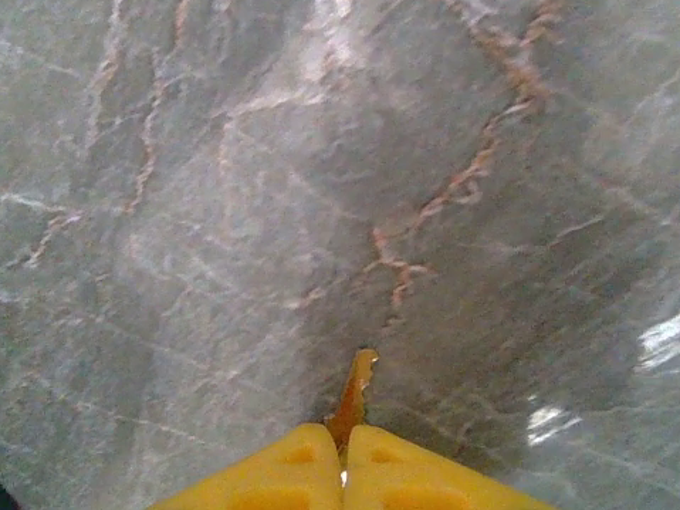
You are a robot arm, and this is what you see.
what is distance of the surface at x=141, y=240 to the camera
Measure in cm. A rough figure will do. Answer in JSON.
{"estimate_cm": 9}
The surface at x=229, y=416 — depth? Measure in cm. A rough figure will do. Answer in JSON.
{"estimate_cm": 10}
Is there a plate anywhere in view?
No, there is no plate in view.
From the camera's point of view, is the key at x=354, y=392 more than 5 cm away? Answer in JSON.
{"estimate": true}
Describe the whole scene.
A grey, stone-like surface with pinkish-orange and white veins fills nearly all of the view, with a few bright reflections on the right. At the bottom, two yellow gripper fingers meet, and a narrow brassy piece with a jagged edge, probably a key, sticks out from between them.
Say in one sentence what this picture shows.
Yellow gripper fingers hold a thin, brassy, notched piece that looks like a key in front of a grey, veined, marble-like surface.
